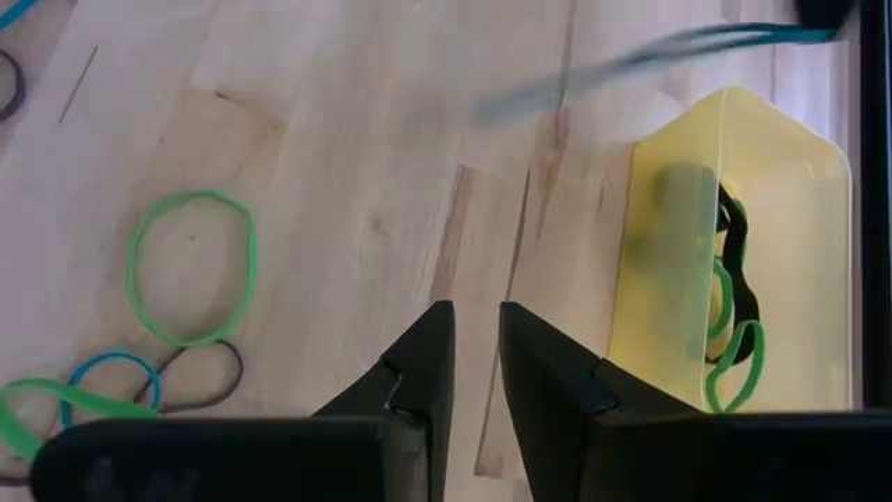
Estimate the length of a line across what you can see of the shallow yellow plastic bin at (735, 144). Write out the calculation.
True size ≈ 14.2 cm
Edge pixels: (622, 249), (849, 249)
Size in the image = 849 - 622 = 227 px
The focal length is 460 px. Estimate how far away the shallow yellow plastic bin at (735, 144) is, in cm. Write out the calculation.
Depth = focal length * true size / size in the image = 460 * 14.2 / 227 = 28.8 cm
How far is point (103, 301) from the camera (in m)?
0.172
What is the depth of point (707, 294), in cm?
21.7
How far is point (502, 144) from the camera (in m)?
0.259
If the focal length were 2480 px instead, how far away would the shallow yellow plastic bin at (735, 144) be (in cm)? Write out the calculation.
Depth = focal length * true size / size in the image = 2480 * 14.2 / 227 = 155.1 cm
